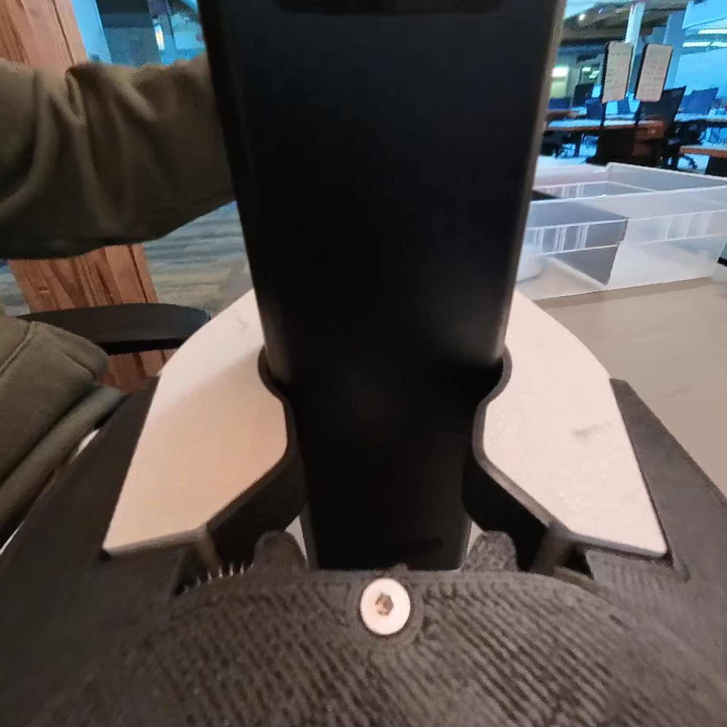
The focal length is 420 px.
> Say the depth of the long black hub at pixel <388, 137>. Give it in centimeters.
5.8 cm
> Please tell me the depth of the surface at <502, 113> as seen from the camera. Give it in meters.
0.056 m
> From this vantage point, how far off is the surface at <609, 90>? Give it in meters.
2.322 m
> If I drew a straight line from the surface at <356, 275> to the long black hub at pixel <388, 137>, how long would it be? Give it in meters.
0.023 m
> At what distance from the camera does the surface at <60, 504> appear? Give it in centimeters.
7.1 cm
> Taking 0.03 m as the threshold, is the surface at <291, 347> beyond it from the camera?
Yep
